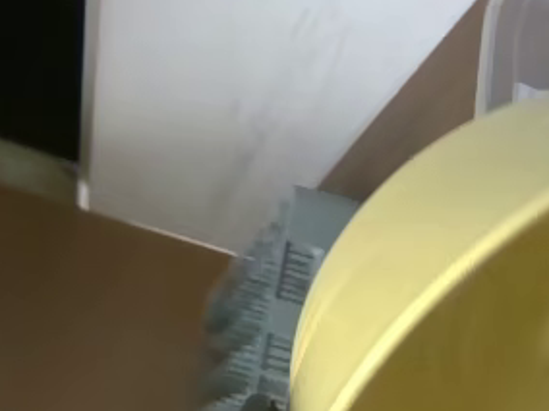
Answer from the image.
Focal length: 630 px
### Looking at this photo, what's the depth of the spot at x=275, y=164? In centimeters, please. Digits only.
98.2

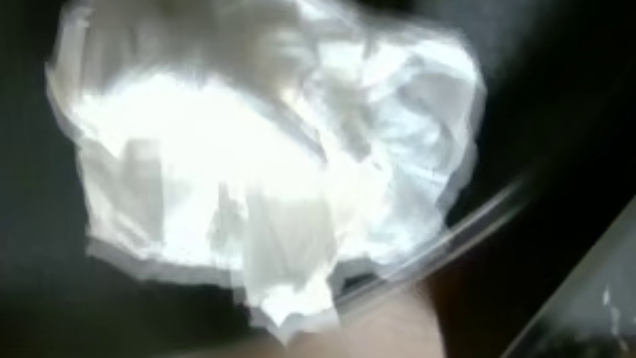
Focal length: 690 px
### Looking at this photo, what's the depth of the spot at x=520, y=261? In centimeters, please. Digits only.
21.0

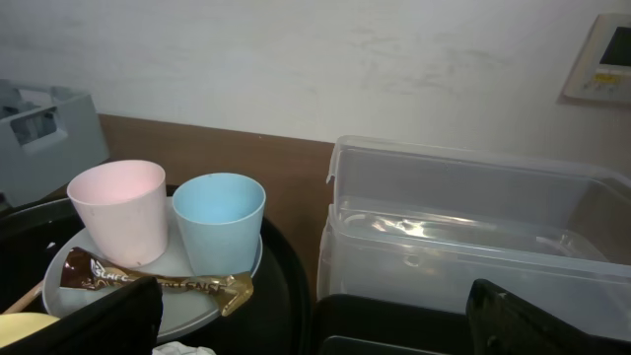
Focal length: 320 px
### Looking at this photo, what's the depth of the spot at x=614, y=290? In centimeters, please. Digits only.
22.5

